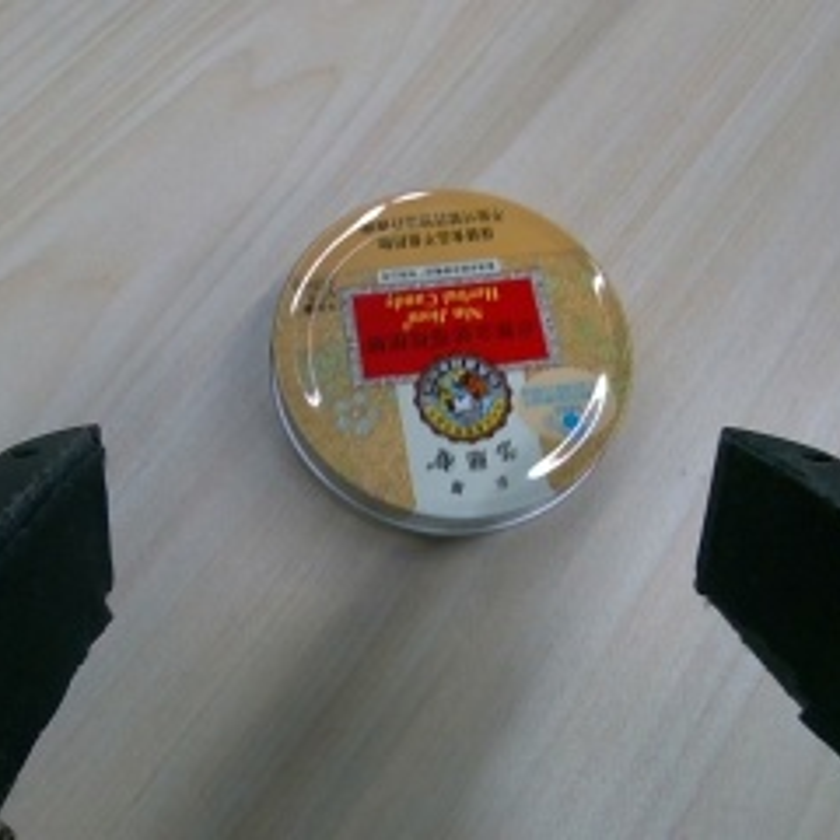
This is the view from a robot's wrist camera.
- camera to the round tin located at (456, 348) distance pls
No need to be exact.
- 0.15 m
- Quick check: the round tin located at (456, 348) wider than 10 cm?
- No
